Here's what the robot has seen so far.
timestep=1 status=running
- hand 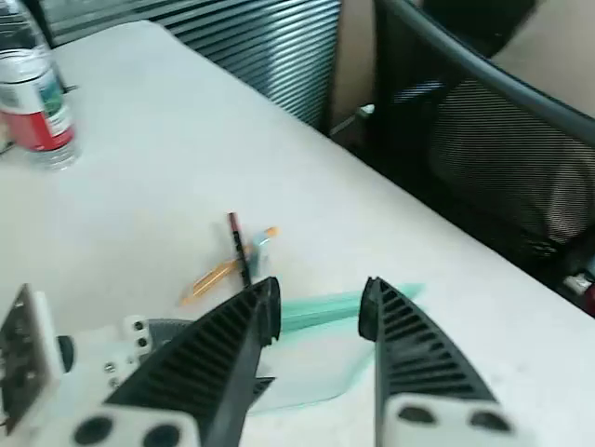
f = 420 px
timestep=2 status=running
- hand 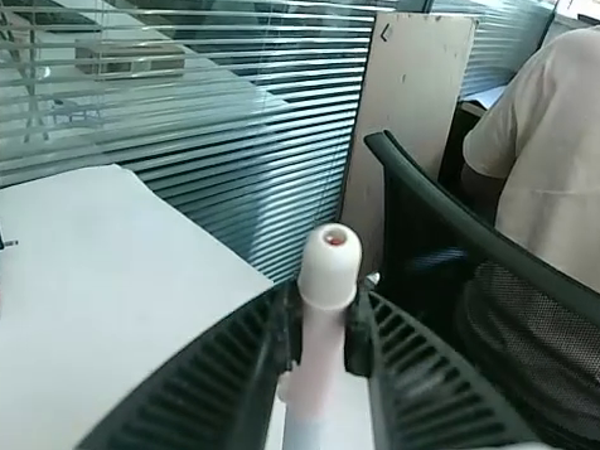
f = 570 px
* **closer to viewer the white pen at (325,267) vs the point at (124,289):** The white pen at (325,267)
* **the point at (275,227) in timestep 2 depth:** 132.2 cm
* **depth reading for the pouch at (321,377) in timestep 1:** 38.7 cm
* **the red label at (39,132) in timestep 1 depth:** 43.0 cm
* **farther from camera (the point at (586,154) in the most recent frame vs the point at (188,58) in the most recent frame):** The point at (188,58) in the most recent frame
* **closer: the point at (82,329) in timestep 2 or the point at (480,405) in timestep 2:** The point at (480,405) in timestep 2
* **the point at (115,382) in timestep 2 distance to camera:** 52.2 cm
